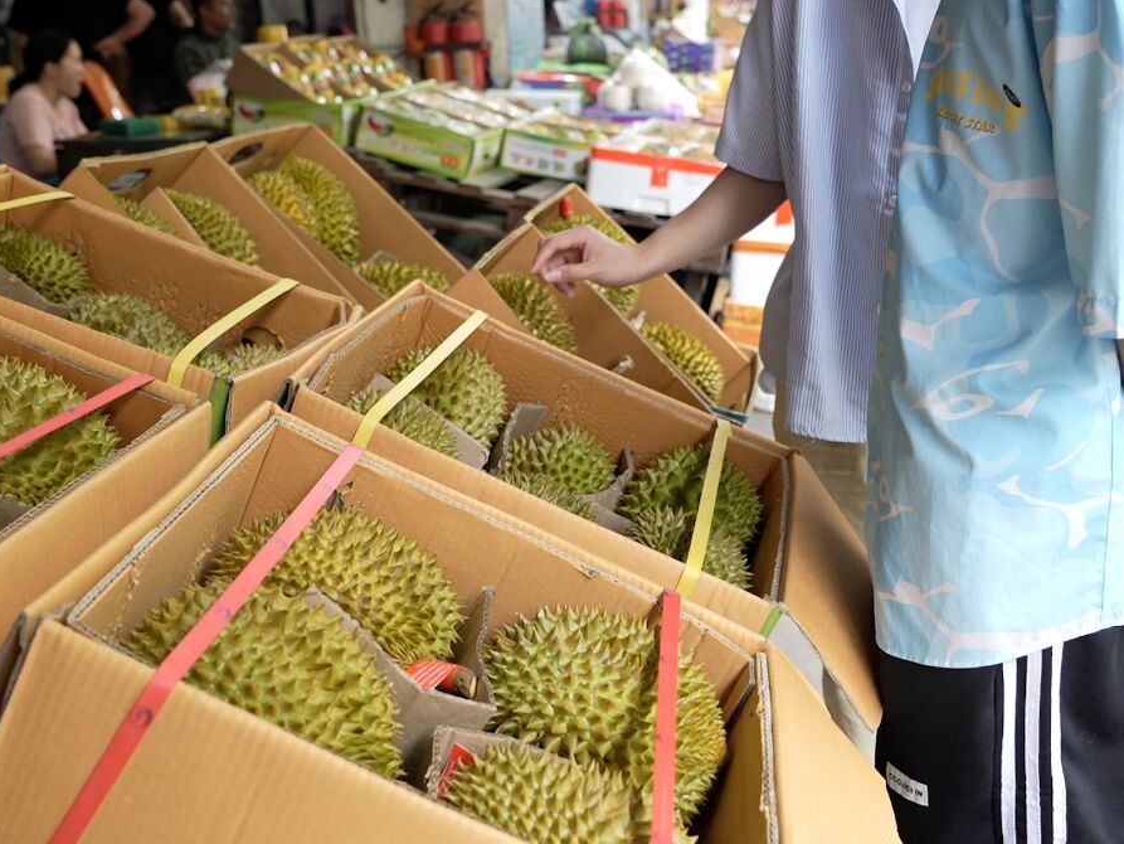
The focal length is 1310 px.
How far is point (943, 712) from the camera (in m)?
1.215
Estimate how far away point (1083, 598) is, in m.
1.152
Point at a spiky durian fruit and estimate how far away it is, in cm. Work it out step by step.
Position in the image: (285, 670)
Edges: (159, 606), (394, 728)
Size in pixels = sqrt((394 - 159)^2 + (728 - 606)^2) = 265 px
Physical size: about 21.1 cm
Depth = focal length * physical size / size in pixels = 1310 * 21.1 / 265 = 104.3 cm
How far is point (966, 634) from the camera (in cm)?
116.7
